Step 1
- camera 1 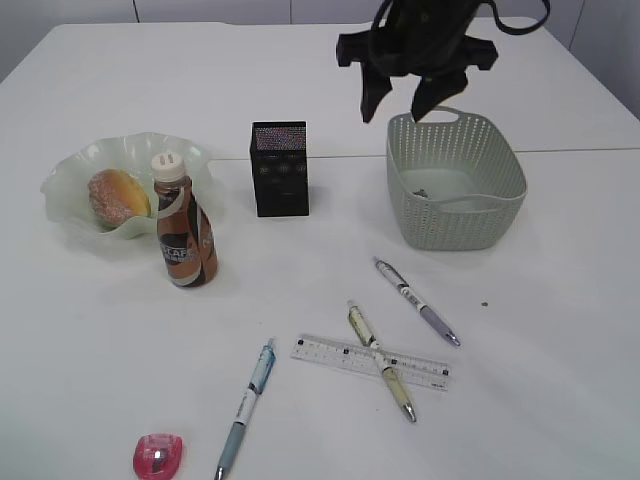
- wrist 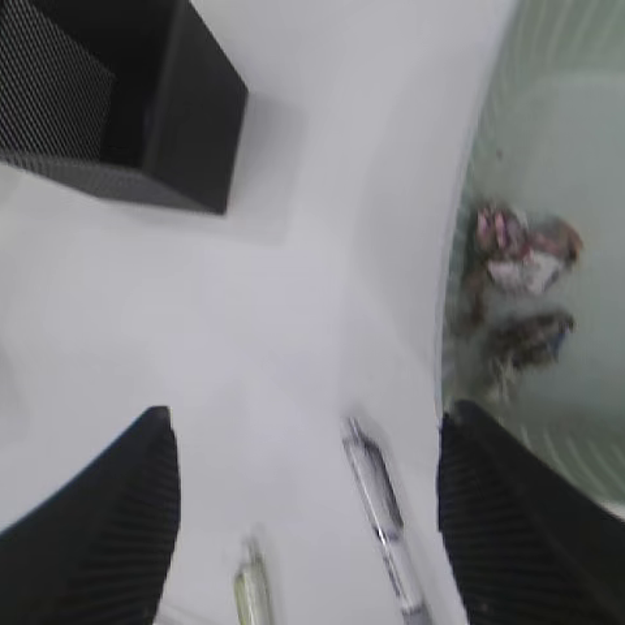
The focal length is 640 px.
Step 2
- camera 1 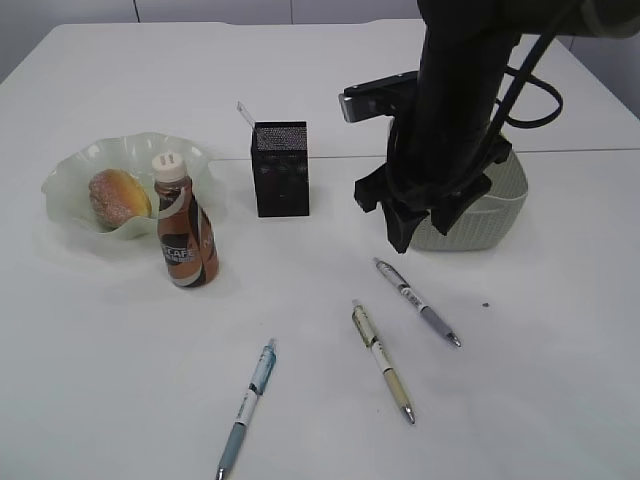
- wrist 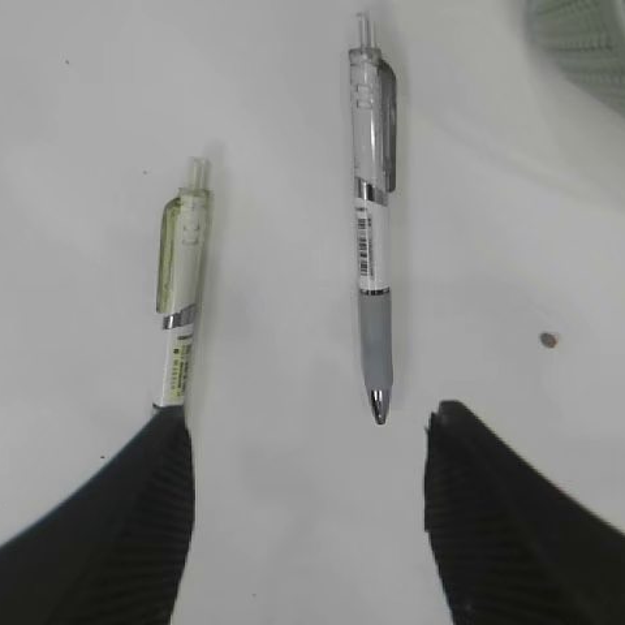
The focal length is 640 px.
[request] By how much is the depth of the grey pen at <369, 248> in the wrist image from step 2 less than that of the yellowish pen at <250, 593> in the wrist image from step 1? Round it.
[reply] 8 centimetres
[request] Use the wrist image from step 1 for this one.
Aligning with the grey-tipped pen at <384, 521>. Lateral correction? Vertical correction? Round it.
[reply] 4 centimetres to the right; 15 centimetres down
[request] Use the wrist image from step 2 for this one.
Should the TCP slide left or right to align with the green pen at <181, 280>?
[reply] left
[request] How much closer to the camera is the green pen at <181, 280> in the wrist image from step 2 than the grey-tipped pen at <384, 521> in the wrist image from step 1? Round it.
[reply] 7 centimetres
